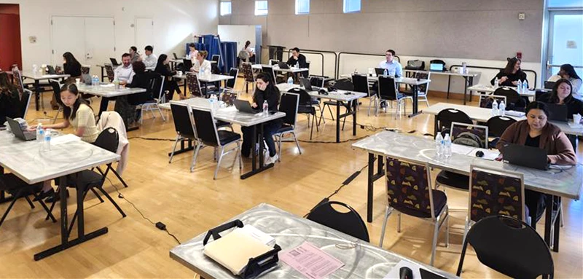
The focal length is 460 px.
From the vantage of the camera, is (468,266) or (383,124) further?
(383,124)

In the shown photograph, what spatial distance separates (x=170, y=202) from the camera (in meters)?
4.61

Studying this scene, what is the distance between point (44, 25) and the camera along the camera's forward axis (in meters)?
12.1

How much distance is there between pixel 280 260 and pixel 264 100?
3853mm

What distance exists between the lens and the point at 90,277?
323 centimetres

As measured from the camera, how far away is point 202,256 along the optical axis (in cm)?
213

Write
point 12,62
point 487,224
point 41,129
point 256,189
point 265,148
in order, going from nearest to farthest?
point 487,224 → point 41,129 → point 256,189 → point 265,148 → point 12,62

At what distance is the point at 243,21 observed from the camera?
54.0 ft

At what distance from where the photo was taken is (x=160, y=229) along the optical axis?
400cm

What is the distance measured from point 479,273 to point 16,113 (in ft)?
17.5

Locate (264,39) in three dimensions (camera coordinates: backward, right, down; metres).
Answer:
(-15.96, -0.92, -3.46)

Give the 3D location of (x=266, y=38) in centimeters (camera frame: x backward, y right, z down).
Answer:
(-1591, -87, -350)

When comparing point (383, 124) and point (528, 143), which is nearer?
point (528, 143)

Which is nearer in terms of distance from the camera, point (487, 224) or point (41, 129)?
point (487, 224)

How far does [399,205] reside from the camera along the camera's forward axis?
11.4ft

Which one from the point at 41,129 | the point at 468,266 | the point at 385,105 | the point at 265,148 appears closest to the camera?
the point at 468,266

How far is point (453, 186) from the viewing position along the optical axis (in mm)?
3896

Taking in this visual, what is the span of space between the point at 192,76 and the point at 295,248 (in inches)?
274

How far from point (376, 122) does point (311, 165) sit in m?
3.09

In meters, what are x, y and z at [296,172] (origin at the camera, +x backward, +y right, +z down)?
(-5.62, 0.06, 0.40)

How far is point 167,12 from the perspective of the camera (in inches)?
590

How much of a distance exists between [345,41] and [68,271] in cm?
1146

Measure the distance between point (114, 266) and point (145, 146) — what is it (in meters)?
3.56
